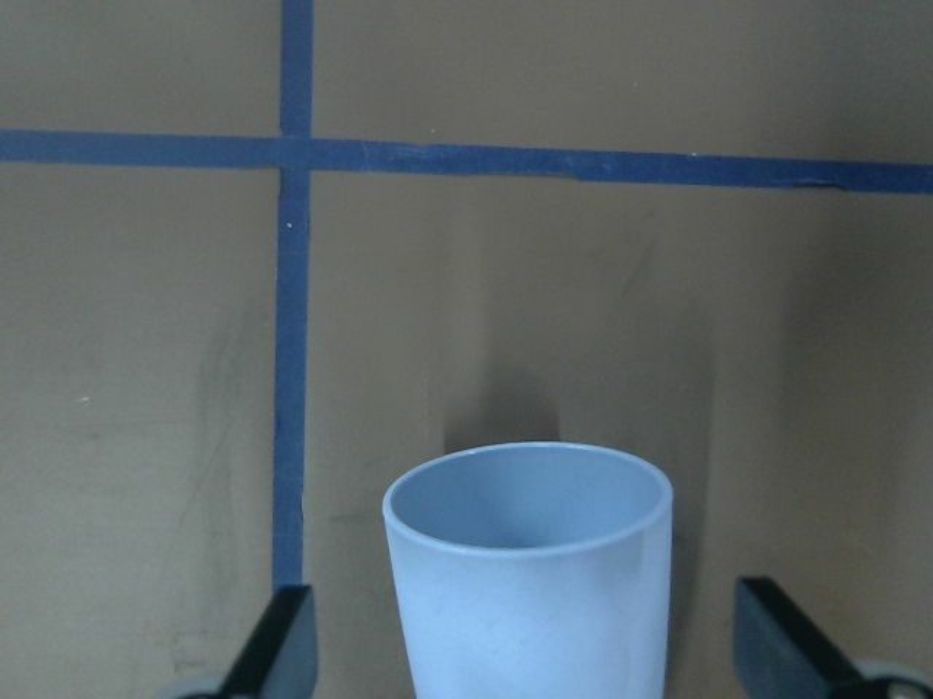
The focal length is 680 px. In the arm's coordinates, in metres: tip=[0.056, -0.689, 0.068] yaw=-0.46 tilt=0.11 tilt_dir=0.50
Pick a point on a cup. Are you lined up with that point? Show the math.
Cup: at (528, 584)
Where the gripper would land: (519, 595)
Gap right in the picture ≈ 0.001 m
Gap up in the picture ≈ 0.005 m
Picture right, in the arm's axes = (cos(yaw), sin(yaw)) = (cos(-0.46), sin(-0.46)) = (0.896, -0.444)
Picture up, in the arm's axes = (-sin(yaw), cos(yaw)) = (0.444, 0.896)
Move = gap right × picture right + gap up × picture up = 0.001 × (0.896, -0.444) + 0.005 × (0.444, 0.896) = (0.003, 0.004) m
Target = tip + move = (0.056, -0.689) + (0.003, 0.004) = (0.059, -0.685) m
Length of the move = √(0.003² + 0.004²) = 0.005 m
Lined up (within 0.02 m)? 0.005 < 0.02, so yes
